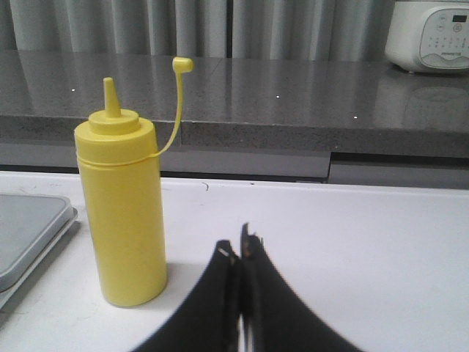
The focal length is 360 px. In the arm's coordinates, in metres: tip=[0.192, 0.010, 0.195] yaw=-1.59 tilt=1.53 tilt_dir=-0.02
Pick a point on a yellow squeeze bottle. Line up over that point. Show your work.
Yellow squeeze bottle: pixel (121, 213)
Where the gripper would land: below the image
Gap right in the image ~ -0.094 m
Gap up in the image ~ 0.156 m
Image right, in the arm's axes = (cos(yaw), sin(yaw)) = (cos(-1.59), sin(-1.59)) = (-0.019, -1.000)
Image up, in the arm's axes = (-sin(yaw), cos(yaw)) = (1.000, -0.019)
Move = gap right * image right + gap up * image up = -0.094 * (-0.019, -1.000) + 0.156 * (1.000, -0.019) = (0.158, 0.091) m
New position = tip + move = (0.192, 0.010) + (0.158, 0.091) = (0.350, 0.101) m
Length of the move = sqrt(0.158**2 + 0.091**2) = 0.182 m
Lined up before the move (within 0.02 m)? 0.182 >= 0.02, so no
